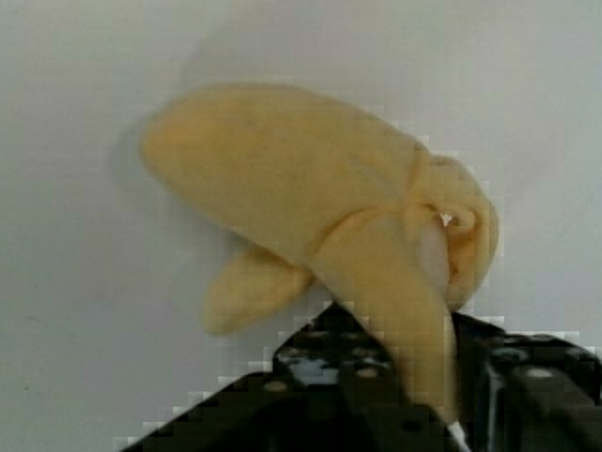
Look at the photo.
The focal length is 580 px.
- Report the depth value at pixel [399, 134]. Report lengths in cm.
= 17.7
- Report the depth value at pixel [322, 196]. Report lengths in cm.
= 16.5
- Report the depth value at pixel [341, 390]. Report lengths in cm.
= 10.9
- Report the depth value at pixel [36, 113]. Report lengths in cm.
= 17.4
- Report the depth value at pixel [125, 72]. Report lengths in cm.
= 17.4
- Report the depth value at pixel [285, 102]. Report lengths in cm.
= 17.1
